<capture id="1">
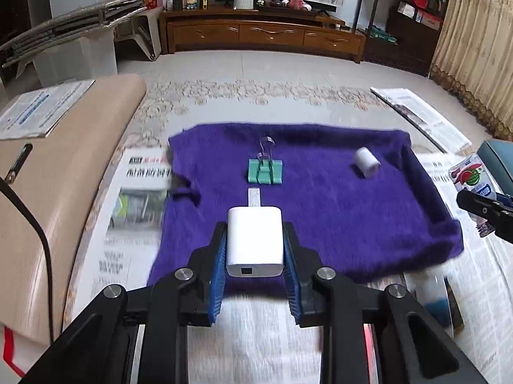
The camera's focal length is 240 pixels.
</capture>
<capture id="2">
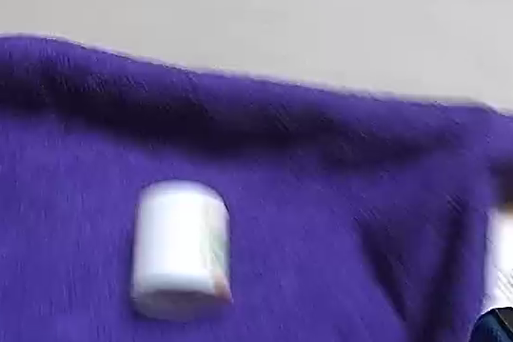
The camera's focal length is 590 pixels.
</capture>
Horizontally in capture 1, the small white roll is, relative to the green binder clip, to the right.
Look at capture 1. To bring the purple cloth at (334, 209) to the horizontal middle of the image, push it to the left.
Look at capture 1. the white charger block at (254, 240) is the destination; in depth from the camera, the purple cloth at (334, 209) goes closer
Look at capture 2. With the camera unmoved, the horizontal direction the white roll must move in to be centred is right.
